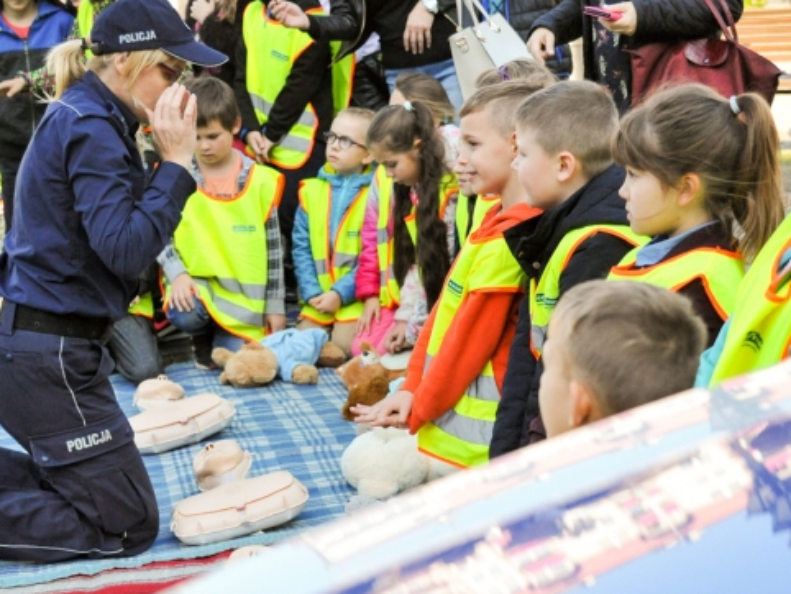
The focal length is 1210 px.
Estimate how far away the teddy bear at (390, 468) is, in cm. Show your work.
Endpoints: (357, 493), (442, 461)
True size ≈ 31.8 cm
Size in pixels = √((442 − 357)² + (493 − 461)²) = 91 px
Distance from the camera = focal length × true size ÷ size in pixels = 1210 × 31.8 ÷ 91 = 422.8 cm
